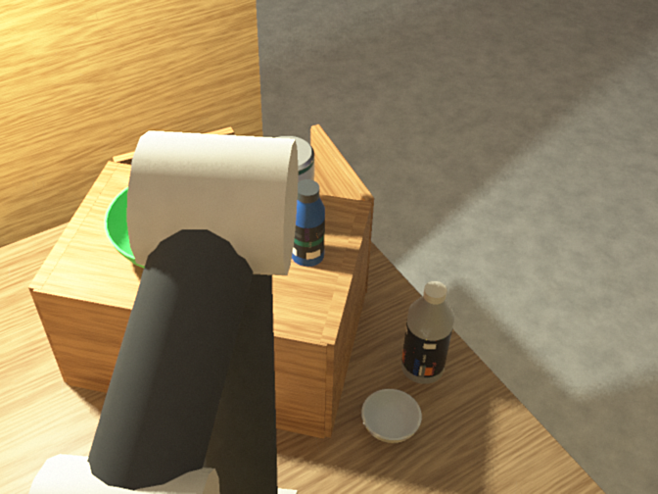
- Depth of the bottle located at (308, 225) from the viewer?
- 99.8cm
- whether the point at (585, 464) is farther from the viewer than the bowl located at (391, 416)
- yes
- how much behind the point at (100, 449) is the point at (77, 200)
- 98.1cm
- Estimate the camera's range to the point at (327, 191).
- 128.4cm
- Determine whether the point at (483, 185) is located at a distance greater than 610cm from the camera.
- no
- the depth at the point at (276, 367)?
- 101.4cm
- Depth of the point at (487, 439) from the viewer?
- 111.5cm
